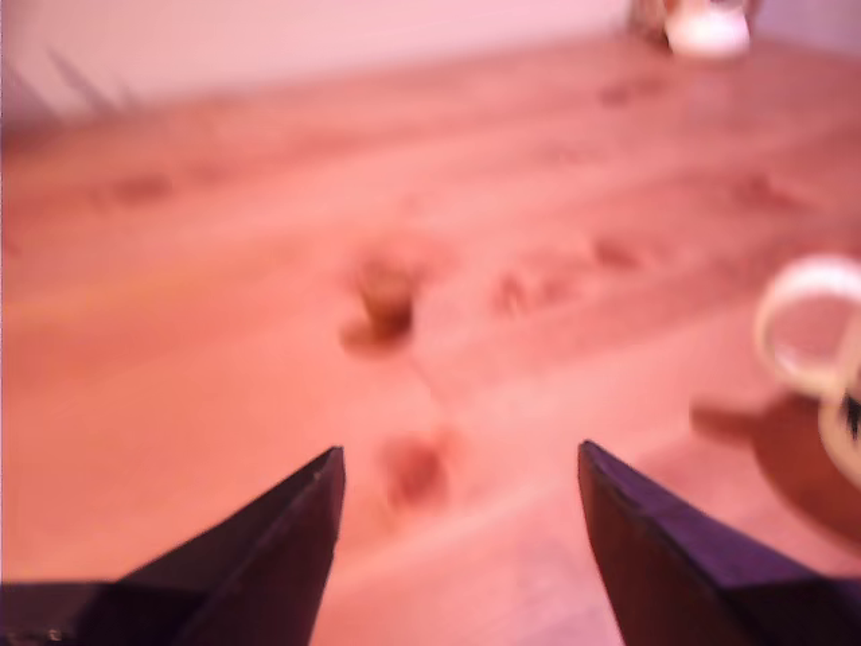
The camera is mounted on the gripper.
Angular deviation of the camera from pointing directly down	52°
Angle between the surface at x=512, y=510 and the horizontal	0°
